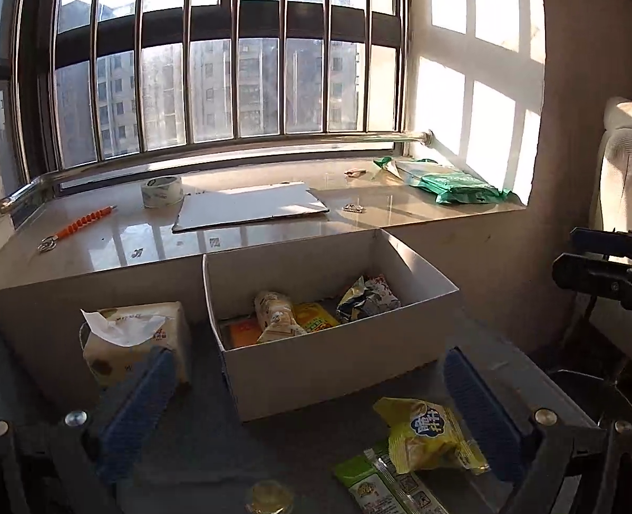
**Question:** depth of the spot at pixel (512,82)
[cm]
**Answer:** about 61.2 centimeters

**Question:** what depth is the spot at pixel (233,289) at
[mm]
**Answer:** about 480 millimeters

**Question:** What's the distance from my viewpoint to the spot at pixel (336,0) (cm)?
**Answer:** about 71.2 centimeters

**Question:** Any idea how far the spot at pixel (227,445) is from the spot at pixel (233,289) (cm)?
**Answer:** about 23.9 centimeters

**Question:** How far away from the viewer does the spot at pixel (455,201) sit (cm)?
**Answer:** about 67.4 centimeters

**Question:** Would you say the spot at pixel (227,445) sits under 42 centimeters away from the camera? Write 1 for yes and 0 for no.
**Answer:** 1

